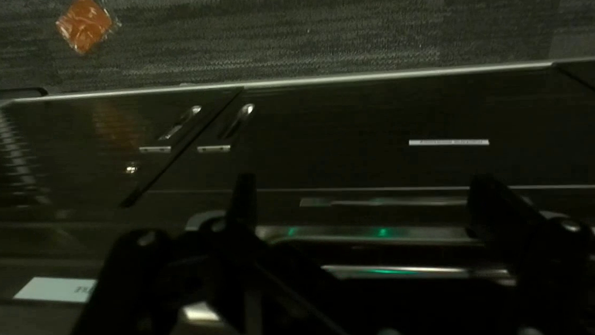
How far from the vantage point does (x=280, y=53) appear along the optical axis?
1014 millimetres

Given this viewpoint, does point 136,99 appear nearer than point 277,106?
No

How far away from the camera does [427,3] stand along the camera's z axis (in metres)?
0.896

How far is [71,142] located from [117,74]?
553mm

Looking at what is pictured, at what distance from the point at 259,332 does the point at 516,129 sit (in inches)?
20.91

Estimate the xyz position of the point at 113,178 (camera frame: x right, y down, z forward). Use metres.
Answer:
(-0.240, 0.014, 0.504)

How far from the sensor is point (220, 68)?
1065 mm

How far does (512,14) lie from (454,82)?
274mm

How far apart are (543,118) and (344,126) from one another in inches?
10.89

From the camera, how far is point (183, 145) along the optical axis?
0.588m

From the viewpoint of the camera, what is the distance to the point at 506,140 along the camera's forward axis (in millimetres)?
497

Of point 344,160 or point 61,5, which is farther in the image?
point 61,5

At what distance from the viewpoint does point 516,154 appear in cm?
46.1

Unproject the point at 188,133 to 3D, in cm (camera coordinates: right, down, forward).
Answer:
(-17.9, -5.6, 63.5)

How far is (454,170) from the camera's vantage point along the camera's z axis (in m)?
0.437

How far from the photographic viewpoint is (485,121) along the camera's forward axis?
562 mm

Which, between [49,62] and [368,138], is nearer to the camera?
[368,138]
